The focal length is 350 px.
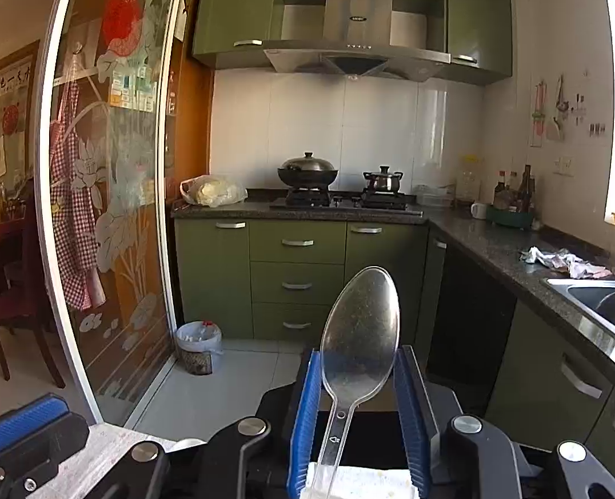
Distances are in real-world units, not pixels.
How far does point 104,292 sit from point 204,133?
1281mm

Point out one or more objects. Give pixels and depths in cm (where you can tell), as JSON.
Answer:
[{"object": "range hood", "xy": [356, 53], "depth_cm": 154.8}, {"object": "stove", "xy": [309, 198], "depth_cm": 185.6}, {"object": "clear plastic spoon", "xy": [353, 355]}, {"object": "glass sliding door", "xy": [110, 184]}]

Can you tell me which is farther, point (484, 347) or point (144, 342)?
point (144, 342)

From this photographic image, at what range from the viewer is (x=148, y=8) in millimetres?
1163

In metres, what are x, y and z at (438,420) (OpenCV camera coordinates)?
(0.034, 0.045, 0.080)

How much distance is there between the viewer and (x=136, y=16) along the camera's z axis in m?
1.098

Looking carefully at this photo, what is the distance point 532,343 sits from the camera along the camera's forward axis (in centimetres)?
68.0

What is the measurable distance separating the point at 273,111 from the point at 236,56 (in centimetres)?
44.4

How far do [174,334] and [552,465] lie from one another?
193.6cm

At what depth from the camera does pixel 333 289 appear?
69.79 inches

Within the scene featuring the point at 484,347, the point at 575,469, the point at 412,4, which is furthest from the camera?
the point at 412,4

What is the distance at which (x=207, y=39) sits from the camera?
164.7cm

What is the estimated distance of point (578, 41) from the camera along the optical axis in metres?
1.016

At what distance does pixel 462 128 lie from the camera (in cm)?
203.4

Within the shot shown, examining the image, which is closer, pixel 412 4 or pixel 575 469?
pixel 575 469

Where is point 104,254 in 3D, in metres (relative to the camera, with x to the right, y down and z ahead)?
(-0.769, 0.004, 1.172)

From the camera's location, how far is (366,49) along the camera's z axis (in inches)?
60.55

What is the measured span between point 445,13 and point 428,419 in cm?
208.5
